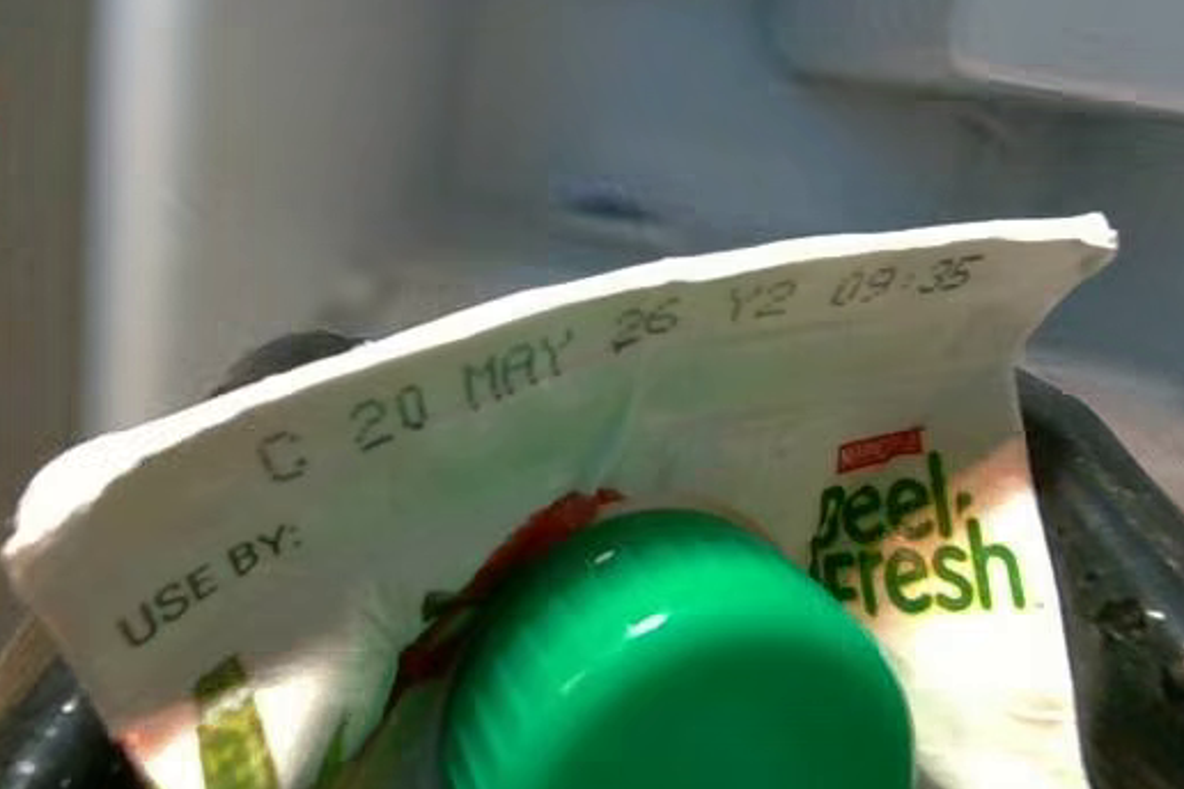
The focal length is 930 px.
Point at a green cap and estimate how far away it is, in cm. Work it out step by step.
Location: (675, 686)
Edges: (457, 673), (893, 673)
Size in the image = 893 - 457 = 436 px
Actual size ≈ 2.9 cm
Distance = focal length × actual size / size in the image = 930 × 2.9 / 436 = 6.2 cm
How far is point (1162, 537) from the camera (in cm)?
6.3
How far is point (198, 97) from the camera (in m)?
0.15
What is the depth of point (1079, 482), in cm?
6.8
